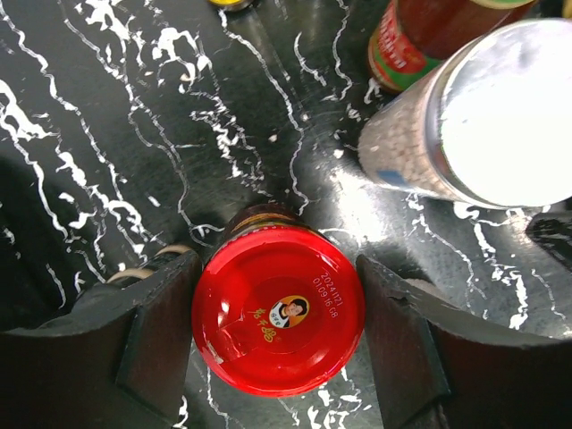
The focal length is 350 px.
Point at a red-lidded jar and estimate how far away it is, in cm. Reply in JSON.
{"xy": [279, 307], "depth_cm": 12.3}
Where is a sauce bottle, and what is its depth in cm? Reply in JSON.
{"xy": [420, 33], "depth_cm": 15.4}
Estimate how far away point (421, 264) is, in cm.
26.3
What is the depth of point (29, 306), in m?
0.272
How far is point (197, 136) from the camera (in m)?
0.256
